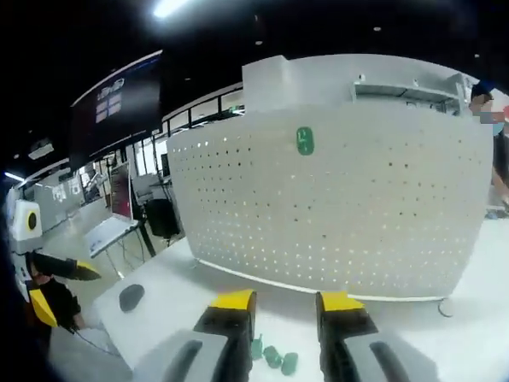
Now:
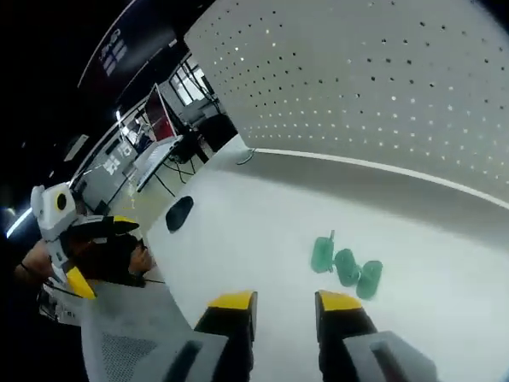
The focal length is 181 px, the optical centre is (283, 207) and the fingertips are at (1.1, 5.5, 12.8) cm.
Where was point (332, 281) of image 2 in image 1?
[263, 365]
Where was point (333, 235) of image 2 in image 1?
[261, 337]
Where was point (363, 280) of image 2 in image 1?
[285, 364]
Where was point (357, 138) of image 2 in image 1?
[280, 267]
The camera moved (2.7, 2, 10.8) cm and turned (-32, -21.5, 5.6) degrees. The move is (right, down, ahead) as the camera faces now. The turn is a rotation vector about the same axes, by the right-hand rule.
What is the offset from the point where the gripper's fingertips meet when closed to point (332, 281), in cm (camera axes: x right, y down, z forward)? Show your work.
Match in image 1: (263, 365)
Lens distortion: too large to triangulate
Depth by eye ≈ 19.2 cm
Right of the camera ≈ 5.7 cm
Down from the camera ≈ 8.7 cm
From the fingertips = (right, down, depth) - fingertips = (5.7, 8.7, 19.2) - (1.1, 5.5, 12.8) = (4.6, 3.2, 6.4) cm
Is that point where the fingertips would close? no
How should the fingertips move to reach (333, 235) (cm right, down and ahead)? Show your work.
Match in image 1: (261, 337)
Lens distortion: too large to triangulate
Depth by eye ≈ 22.9 cm
Right of the camera ≈ 6.6 cm
Down from the camera ≈ 3.7 cm
From the fingertips = (right, down, depth) - fingertips = (6.6, 3.7, 22.9) - (1.1, 5.5, 12.8) = (5.5, -1.8, 10.1) cm
Is that point where the fingertips would close? no
